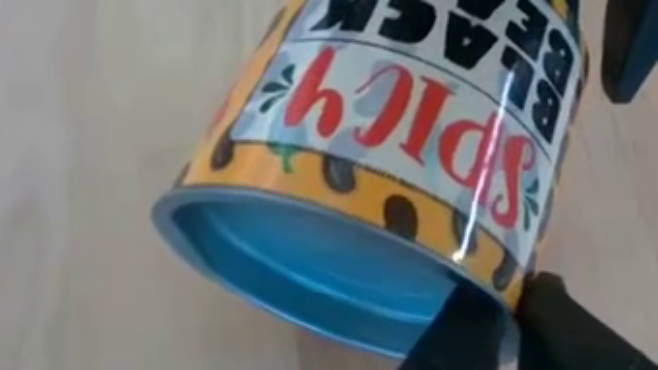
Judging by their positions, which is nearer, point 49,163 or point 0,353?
point 0,353

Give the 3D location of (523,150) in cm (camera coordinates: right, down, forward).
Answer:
(3.0, -0.5, 9.2)

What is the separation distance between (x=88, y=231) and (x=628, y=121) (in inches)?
5.83

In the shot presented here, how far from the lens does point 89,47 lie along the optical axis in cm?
17.8

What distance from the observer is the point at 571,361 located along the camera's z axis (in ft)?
0.23

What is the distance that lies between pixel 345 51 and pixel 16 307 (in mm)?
94

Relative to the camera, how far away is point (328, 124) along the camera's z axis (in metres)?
0.09

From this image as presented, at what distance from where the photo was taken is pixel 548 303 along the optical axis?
3.46 inches

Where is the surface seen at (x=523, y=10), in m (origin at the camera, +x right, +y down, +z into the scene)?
(0.031, -0.028, 0.098)

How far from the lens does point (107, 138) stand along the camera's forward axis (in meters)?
0.16

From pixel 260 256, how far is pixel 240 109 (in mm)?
35

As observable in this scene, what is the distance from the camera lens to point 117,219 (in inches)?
6.02

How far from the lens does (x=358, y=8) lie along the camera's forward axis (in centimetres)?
9.7

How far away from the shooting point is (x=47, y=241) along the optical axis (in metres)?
0.15

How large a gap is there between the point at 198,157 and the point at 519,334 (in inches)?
2.17

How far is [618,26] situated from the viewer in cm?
11.1

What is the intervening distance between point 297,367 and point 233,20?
0.10 metres

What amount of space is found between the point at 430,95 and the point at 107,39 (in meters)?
0.12

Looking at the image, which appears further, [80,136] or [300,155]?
[80,136]

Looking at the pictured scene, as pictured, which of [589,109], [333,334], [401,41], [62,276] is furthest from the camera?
[589,109]

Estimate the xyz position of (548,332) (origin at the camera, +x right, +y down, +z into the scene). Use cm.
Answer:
(2.9, 1.9, 7.9)

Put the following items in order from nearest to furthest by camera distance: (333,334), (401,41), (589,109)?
(401,41) → (333,334) → (589,109)

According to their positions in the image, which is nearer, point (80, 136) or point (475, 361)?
point (475, 361)
